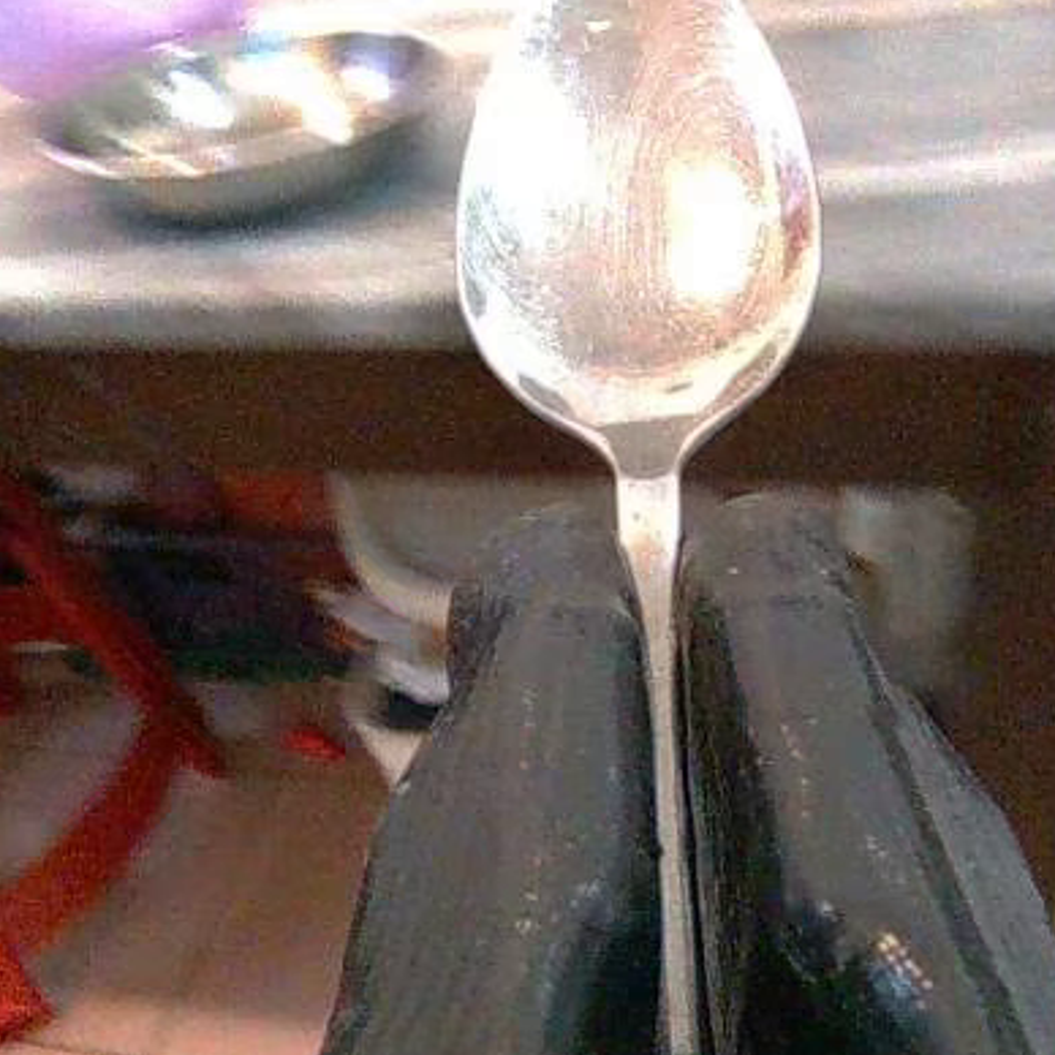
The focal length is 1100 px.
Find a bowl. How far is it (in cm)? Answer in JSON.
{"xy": [240, 126], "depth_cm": 42.3}
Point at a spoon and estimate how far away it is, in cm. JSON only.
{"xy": [637, 188], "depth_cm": 11.5}
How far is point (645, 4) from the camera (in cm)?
11.9
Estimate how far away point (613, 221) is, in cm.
11.6
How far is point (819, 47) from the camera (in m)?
0.44
